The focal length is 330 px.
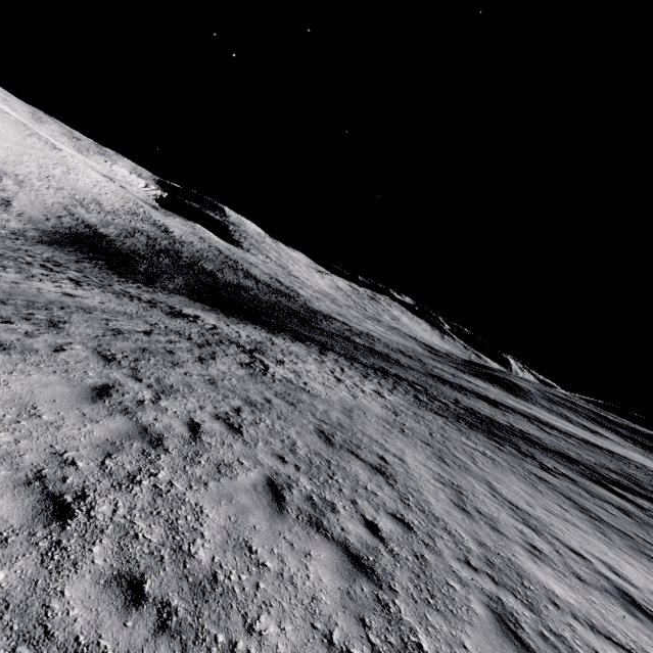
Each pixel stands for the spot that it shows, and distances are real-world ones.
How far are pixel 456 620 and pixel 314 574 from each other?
218 centimetres

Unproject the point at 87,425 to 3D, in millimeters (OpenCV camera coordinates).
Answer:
(-3943, 1648, 5388)

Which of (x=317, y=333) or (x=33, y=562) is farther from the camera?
(x=317, y=333)

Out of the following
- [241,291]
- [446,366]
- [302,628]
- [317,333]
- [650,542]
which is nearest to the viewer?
[302,628]

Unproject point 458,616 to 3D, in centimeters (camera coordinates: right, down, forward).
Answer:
(189, 417, 468)

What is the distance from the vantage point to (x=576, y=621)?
590 centimetres

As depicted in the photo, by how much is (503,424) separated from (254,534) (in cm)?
2884

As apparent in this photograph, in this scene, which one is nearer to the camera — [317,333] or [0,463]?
[0,463]

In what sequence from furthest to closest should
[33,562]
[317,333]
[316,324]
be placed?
1. [316,324]
2. [317,333]
3. [33,562]

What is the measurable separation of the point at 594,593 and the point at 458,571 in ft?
14.1

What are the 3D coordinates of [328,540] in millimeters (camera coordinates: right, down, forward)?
(34, 3357, 5118)

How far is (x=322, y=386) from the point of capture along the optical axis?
56.4 feet

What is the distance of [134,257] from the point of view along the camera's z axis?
6615cm

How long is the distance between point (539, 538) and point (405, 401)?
47.3ft

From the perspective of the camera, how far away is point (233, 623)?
10.6ft

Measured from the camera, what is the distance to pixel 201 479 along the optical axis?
5257 mm

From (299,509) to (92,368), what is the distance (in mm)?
5866

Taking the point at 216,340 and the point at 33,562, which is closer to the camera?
the point at 33,562

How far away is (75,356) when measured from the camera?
7.98m

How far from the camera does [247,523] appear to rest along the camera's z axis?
4.70 m

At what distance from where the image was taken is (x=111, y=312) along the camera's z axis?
49.0ft

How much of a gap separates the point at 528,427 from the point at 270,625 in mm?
34109

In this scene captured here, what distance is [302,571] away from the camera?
4.26 m
